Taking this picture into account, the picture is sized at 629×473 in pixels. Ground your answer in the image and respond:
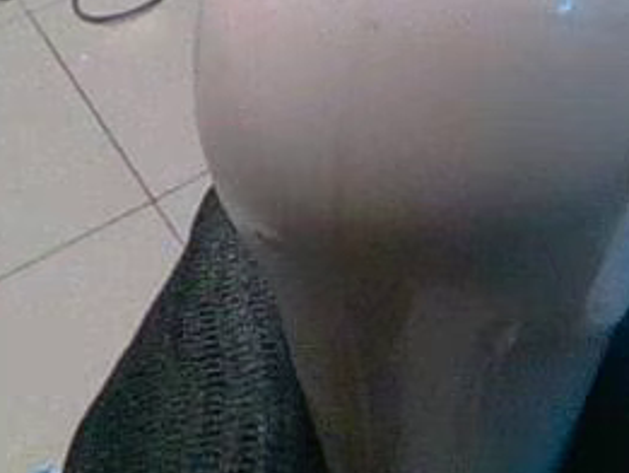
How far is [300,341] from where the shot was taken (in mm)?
61

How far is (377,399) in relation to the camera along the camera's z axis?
6.1 centimetres

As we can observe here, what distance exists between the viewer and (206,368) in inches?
2.49

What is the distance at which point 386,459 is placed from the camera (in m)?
0.07

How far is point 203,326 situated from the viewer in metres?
0.07

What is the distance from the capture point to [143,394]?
64mm

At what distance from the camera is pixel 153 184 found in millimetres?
1227

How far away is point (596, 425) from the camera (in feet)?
0.24
